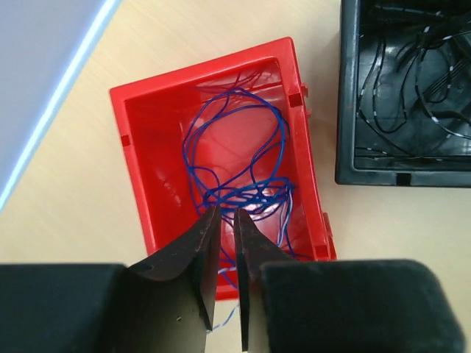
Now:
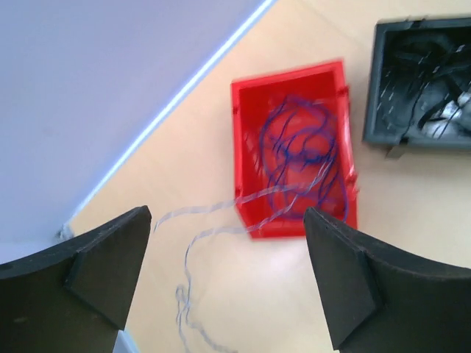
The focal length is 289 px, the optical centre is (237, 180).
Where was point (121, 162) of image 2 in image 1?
[2, 197]
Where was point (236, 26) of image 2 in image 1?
out of view
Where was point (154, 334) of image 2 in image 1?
out of view
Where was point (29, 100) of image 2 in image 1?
out of view
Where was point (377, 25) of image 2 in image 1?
out of view
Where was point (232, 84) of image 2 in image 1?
[112, 93]
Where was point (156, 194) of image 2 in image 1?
[62, 237]
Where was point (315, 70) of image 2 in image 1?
[246, 59]
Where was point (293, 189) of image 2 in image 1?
hidden
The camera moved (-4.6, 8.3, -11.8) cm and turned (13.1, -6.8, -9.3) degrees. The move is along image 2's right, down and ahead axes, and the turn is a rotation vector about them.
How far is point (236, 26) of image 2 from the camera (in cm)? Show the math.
In image 1: out of view, so can't triangulate
Depth ≈ 39.8 cm
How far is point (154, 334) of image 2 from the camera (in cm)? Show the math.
In image 1: out of view, so can't triangulate
Depth ≈ 40.3 cm
